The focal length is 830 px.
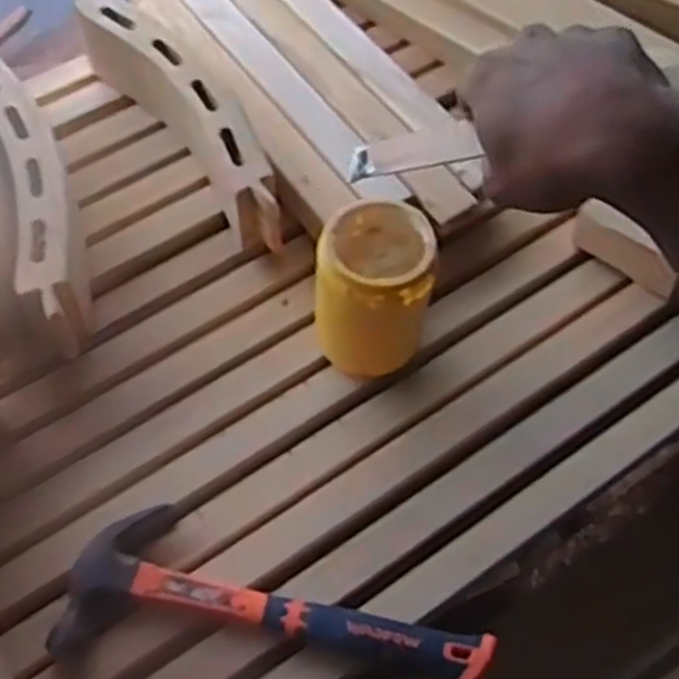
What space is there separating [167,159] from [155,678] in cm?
51.0

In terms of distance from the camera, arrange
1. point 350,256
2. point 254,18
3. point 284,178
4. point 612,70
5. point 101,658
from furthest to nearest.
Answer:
1. point 254,18
2. point 284,178
3. point 350,256
4. point 101,658
5. point 612,70

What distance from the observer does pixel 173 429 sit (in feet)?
2.479

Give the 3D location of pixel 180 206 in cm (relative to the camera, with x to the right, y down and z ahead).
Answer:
(-15.8, -13.0, 82.1)

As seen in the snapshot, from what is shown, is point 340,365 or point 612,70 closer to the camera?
point 612,70

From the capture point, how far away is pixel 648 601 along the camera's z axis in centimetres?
88.5

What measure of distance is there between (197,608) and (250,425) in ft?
0.632

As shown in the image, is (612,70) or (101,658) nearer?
(612,70)

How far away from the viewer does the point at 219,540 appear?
676 mm

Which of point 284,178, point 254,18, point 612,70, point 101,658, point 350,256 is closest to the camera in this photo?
point 612,70

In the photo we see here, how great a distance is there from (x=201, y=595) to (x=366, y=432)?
20.3cm

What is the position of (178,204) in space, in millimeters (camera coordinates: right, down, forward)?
(-160, -134, 824)

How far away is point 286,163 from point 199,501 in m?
0.331

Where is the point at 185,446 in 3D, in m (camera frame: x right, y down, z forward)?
(-0.141, 0.098, 0.752)

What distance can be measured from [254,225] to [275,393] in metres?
0.156

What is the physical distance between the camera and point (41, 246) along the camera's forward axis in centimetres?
68.4

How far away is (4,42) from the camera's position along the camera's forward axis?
225.8 centimetres

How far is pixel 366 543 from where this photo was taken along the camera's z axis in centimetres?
72.4

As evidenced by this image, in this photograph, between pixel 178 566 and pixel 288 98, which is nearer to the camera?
pixel 178 566

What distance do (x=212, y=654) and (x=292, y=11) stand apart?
25.87 inches

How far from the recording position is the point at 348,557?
72.5 cm

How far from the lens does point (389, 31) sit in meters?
0.951

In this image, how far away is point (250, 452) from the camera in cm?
75.0
